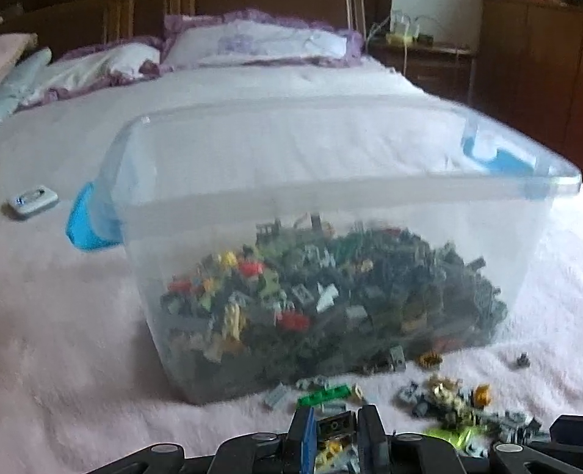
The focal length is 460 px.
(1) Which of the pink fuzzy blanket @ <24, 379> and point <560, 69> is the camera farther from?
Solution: Point <560, 69>.
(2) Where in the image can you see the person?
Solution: The camera can't see the person from here.
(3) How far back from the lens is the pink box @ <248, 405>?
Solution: I can't see the pink box here.
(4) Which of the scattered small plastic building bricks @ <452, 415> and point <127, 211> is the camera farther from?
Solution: The scattered small plastic building bricks @ <452, 415>.
